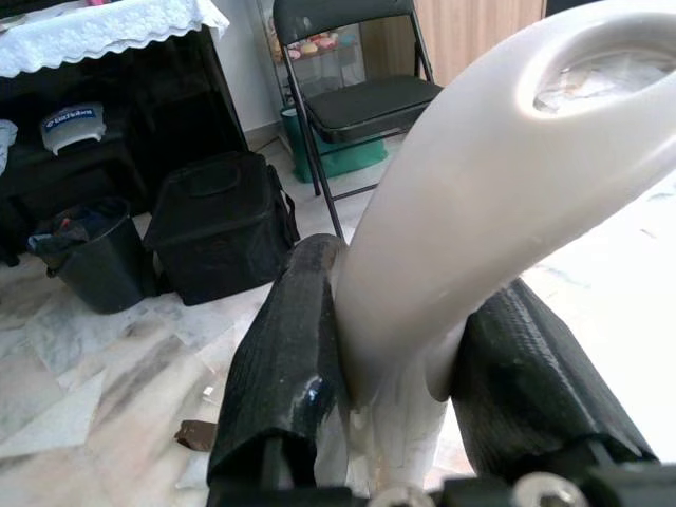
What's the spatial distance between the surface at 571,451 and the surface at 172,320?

Approximately 1.293 m

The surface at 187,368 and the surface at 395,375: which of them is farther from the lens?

The surface at 187,368

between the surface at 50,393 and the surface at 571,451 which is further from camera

The surface at 50,393

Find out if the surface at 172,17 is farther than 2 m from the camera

No

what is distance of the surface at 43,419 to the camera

Approximately 1.049 m

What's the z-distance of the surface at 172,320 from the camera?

Approximately 1.241 m

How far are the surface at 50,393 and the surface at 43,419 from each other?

Approximately 0.081 m

